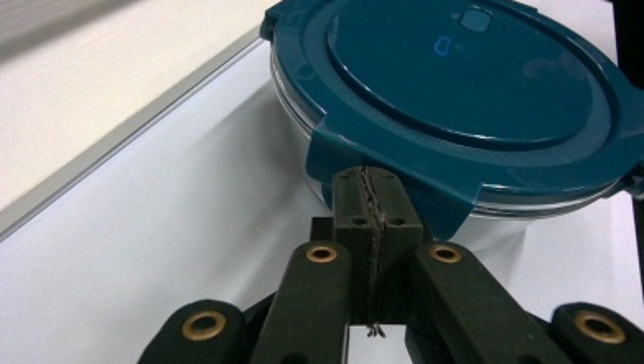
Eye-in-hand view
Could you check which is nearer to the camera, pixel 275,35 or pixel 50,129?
pixel 275,35
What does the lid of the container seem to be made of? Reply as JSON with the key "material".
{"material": "plastic"}
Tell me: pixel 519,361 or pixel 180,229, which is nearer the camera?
pixel 519,361
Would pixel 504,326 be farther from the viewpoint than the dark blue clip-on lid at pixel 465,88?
No
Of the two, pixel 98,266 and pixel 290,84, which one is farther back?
pixel 98,266
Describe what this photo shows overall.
A black gripper with brass-coloured rings at its joints reaches towards a food container with a dark teal-blue lid. The container sits on a white surface, and a pale raised edge or panel runs along the left side.
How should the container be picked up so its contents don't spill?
Keep it level, with the lid clipped shut.
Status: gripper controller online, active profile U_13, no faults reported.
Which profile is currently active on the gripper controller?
U_13
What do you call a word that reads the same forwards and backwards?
It is called a palindrome.
